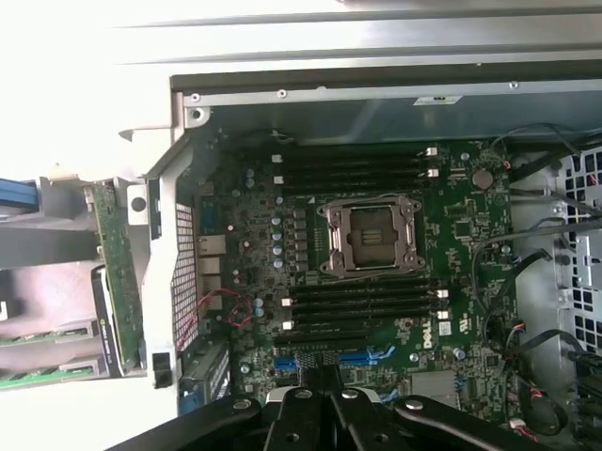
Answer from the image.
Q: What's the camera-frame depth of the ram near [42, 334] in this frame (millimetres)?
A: 356 mm
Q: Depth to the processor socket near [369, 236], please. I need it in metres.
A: 0.359 m
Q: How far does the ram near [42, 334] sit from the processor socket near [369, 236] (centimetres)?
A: 33.1 cm
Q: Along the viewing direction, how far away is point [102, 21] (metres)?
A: 0.381 m
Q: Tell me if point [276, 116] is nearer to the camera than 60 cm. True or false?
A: true
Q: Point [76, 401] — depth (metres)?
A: 0.366 m
